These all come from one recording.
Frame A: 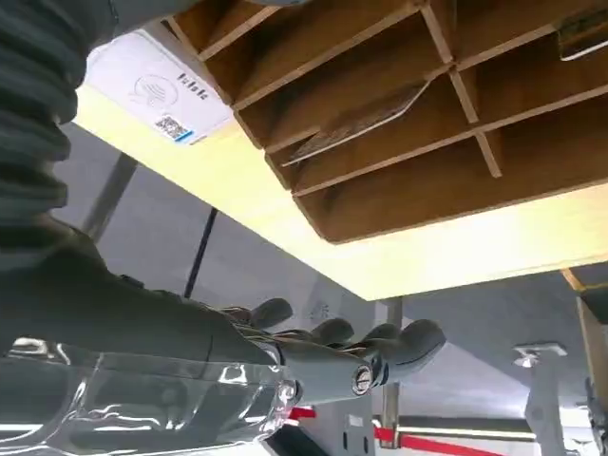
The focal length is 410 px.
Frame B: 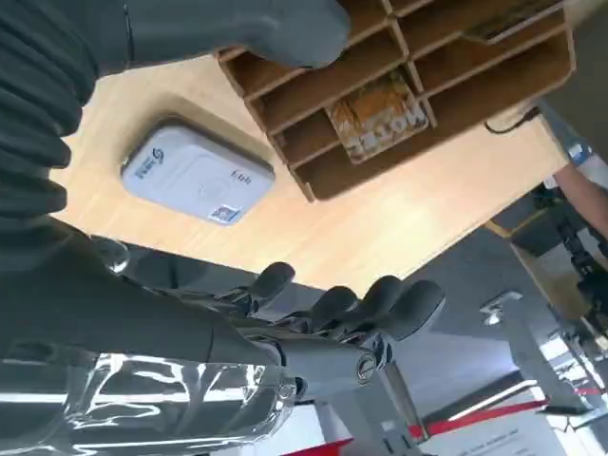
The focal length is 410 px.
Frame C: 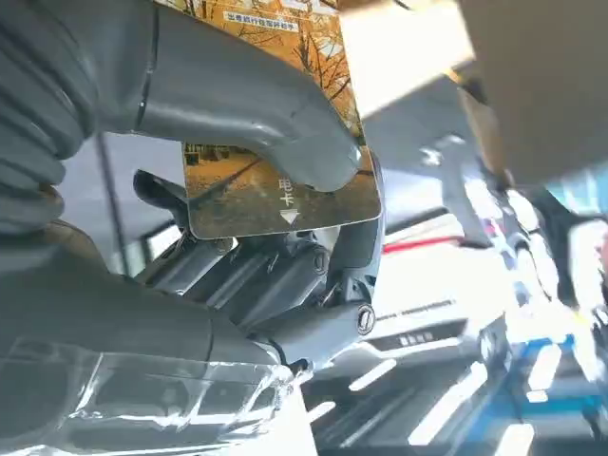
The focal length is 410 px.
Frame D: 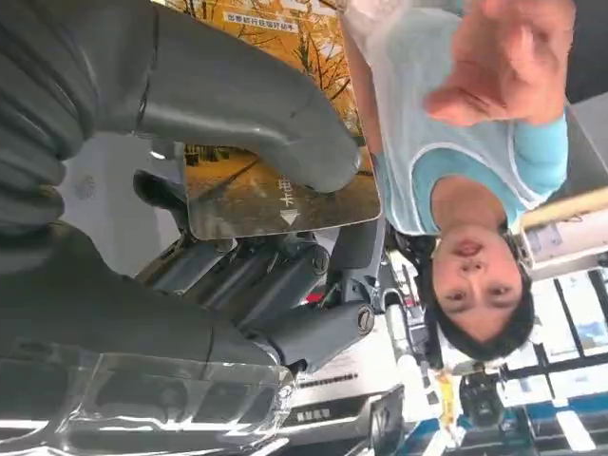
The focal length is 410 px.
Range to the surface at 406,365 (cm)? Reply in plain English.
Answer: The range from the camera to the surface at 406,365 is 182.9cm.
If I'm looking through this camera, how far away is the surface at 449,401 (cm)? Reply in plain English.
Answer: The surface at 449,401 lies at roughly 177.2cm from the camera.
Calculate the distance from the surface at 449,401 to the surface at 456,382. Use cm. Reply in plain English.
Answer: From the surface at 449,401 to the surface at 456,382 it is 9.7cm.
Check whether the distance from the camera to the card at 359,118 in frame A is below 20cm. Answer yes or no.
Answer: Yes
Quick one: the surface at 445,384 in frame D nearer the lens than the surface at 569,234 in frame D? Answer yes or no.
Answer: Yes
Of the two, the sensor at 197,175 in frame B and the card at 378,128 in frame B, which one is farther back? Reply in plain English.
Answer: Of the sensor at 197,175 in frame B and the card at 378,128 in frame B, the one sitting further away is the sensor.
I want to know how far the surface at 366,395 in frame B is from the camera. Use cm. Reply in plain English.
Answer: The distance between the lens and the surface at 366,395 in frame B is 141.7cm.
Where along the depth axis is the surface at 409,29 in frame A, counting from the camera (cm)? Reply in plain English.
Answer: Relative to the camera, the surface at 409,29 in frame A sits at a depth of 18.4cm.
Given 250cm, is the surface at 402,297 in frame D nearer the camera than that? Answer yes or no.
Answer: Yes
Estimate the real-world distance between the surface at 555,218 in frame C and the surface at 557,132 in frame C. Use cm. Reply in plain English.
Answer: Measured point to point, the surface at 555,218 in frame C and the surface at 557,132 in frame C are 185.0cm apart.
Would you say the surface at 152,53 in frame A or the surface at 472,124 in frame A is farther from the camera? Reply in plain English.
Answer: Looking at the surface at 152,53 in frame A and the surface at 472,124 in frame A, the one further back is the surface at 152,53 in frame A.
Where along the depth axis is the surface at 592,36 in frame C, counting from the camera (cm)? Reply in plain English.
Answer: From the lens, the surface at 592,36 in frame C is about 27.5cm away.
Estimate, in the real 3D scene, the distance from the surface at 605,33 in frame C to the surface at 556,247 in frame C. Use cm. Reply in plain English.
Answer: Between the surface at 605,33 in frame C and the surface at 556,247 in frame C, the distance is 185.6cm.
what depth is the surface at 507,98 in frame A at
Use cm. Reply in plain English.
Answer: The range from the camera to the surface at 507,98 in frame A is 15.7cm.
